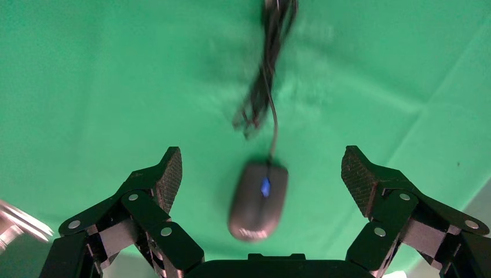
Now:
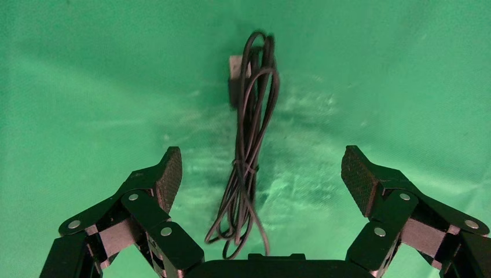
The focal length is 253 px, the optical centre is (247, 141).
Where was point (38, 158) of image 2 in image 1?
[132, 94]
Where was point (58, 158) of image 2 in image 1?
[145, 94]
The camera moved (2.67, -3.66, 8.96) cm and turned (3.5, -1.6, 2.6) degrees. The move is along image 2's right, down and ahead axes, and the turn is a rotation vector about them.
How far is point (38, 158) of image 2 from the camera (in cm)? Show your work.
Match in image 1: (132, 94)
Lens distortion: small
With the camera's turn undone = (132, 94) rotated by (-3.5, 1.6, -2.6) degrees = (140, 115)
Disparity in x = 140 - 38 = 102 px
Pixels from centre = 140 - 247 = -107 px
Depth = (focal length * move right - pixels from centre * move ahead) / disparity = (253 * 2.67 - (-107) * 8.96) / 102 = (675.51 - (-958.72)) / 102 = 1634.23 / 102 = 16.0 cm
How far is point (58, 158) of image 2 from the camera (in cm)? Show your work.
Match in image 1: (145, 94)
Lens distortion: small
With the camera's turn undone = (145, 94) rotated by (-3.5, 1.6, -2.6) degrees = (152, 115)
Disparity in x = 152 - 58 = 94 px
Pixels from centre = 152 - 247 = -95 px
Depth = (focal length * move right - pixels from centre * move ahead) / disparity = (253 * 2.67 - (-95) * 8.96) / 94 = (675.51 - (-851.2)) / 94 = 1526.71 / 94 = 16.2 cm
